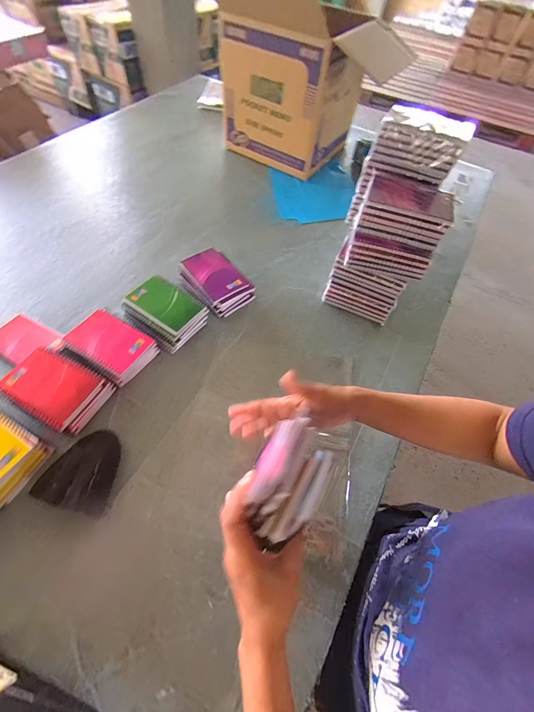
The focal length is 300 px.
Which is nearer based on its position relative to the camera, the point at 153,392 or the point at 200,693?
the point at 200,693

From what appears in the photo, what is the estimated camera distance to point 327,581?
0.398 m

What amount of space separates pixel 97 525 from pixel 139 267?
50.4 cm

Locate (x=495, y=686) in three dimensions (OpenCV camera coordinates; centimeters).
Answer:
(13.7, 19.8, 18.1)

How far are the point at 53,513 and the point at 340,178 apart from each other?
105.4 cm

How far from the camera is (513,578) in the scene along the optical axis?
210 millimetres

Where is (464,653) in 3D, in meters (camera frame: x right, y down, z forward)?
(0.132, 0.200, 0.203)

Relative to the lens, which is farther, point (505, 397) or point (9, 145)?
point (9, 145)

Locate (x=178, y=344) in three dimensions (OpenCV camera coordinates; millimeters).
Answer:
(-159, -20, 541)

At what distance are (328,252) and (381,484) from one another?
20.53 inches

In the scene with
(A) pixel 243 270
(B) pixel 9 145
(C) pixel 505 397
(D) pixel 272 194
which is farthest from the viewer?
(B) pixel 9 145

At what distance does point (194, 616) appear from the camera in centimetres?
36.7

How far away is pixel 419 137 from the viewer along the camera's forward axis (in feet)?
1.512

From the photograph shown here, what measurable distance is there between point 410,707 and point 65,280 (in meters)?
0.783

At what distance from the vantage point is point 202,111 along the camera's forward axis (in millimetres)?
1088

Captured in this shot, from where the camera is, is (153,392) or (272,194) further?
(272,194)

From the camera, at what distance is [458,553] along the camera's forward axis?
24.4 cm

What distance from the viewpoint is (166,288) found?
57.1cm

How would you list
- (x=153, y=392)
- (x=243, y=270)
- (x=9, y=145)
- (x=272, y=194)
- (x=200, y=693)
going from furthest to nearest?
(x=9, y=145)
(x=272, y=194)
(x=243, y=270)
(x=153, y=392)
(x=200, y=693)

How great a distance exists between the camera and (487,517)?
24.4 cm

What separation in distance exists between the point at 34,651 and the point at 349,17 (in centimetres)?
142.8

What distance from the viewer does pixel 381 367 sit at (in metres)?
0.567

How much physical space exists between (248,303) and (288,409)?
317mm
